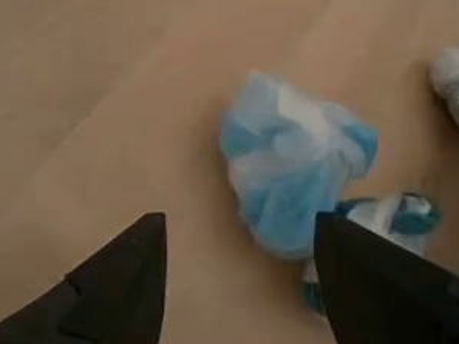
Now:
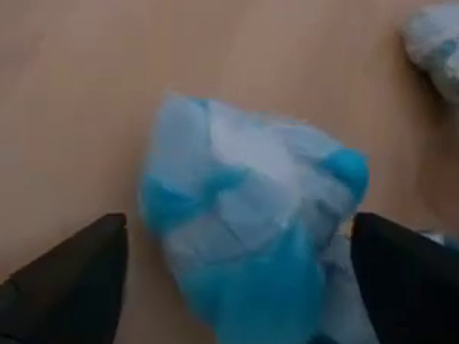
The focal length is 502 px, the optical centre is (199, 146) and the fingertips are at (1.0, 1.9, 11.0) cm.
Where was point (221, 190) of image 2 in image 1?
[278, 134]
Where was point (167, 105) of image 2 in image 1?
[251, 77]
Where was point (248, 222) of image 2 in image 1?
[292, 157]
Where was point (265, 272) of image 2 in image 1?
[296, 189]
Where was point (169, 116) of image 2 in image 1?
[252, 80]
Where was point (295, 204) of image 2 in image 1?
[325, 150]
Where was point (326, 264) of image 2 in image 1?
[338, 201]
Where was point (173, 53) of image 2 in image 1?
[257, 46]
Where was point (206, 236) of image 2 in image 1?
[263, 162]
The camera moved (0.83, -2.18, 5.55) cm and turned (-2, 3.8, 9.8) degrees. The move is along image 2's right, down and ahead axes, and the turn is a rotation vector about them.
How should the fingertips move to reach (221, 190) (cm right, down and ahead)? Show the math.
Same point in image 1: (278, 134)
Lens distortion: small
Corrected for the turn = (278, 134) rotated by (2, -3.8, -9.8) degrees = (240, 106)
Disparity in y = 106 − 190 = -84 px
Pixels from centre = 106 − 146 = -40 px
Depth = (focal length × move down − pixels from centre × move ahead) ÷ disparity = (502 × (-2.18) − (-40) × 5.55) ÷ (-84) = (-1094.36 − (-222)) ÷ (-84) = -872.36 ÷ (-84) = 10.4 cm
Right of the camera = (x − centre x) × depth ÷ focal length = (221 − 199) × 10.4 ÷ 502 = 0.5 cm
Down from the camera = (y − centre y) × depth ÷ focal length = (190 − 146) × 10.4 ÷ 502 = 0.9 cm
From the fingertips = (right, down, depth) − fingertips = (0.5, 0.9, 10.4) − (1.0, 1.9, 11.0) = (-0.5, -1.0, -0.6) cm
Between the fingers? maybe
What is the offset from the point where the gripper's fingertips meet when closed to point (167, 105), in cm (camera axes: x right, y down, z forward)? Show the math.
Same point in image 1: (251, 77)
Lens distortion: small
Corrected for the turn = (251, 77) rotated by (2, -3.8, -9.8) degrees = (204, 54)
Disparity in y = 54 − 105 = -51 px
Pixels from centre = 54 − 146 = -92 px
Depth = (focal length × move down − pixels from centre × move ahead) ÷ disparity = (502 × (-2.18) − (-92) × 5.55) ÷ (-51) = (-1094.36 − (-510.6)) ÷ (-51) = -583.76 ÷ (-51) = 11.4 cm
Right of the camera = (x − centre x) × depth ÷ focal length = (167 − 199) × 11.4 ÷ 502 = -0.7 cm
Down from the camera = (y − centre y) × depth ÷ focal length = (105 − 146) × 11.4 ÷ 502 = -0.9 cm
From the fingertips = (right, down, depth) − fingertips = (-0.7, -0.9, 11.4) − (1.0, 1.9, 11.0) = (-1.7, -2.8, 0.4) cm
Between the fingers? no
